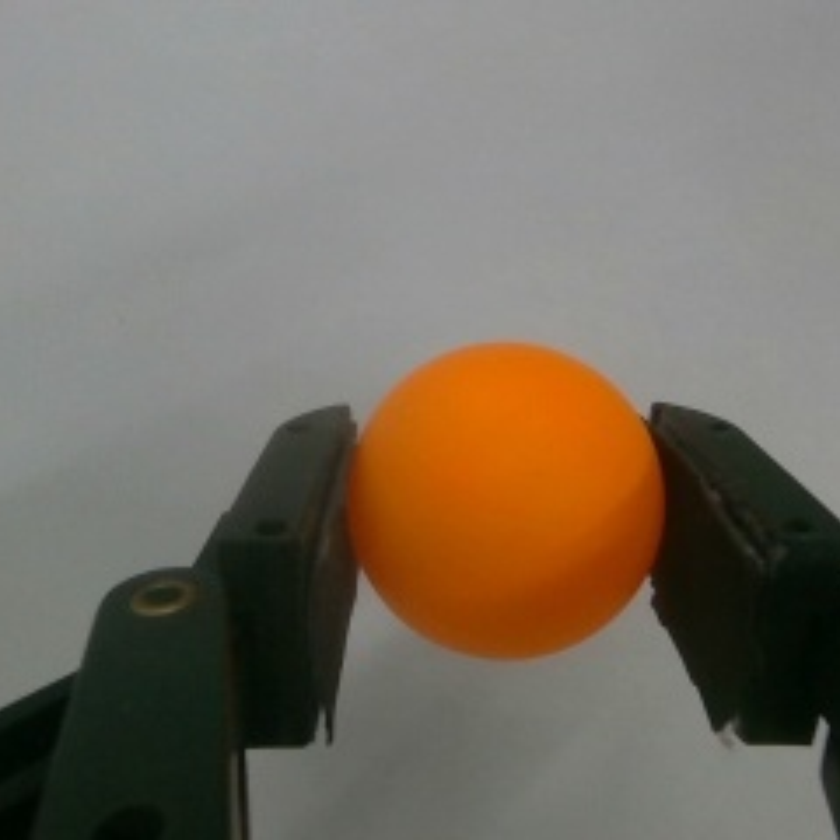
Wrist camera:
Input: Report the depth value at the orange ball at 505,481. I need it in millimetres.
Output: 72
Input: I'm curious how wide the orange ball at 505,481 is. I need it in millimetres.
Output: 35
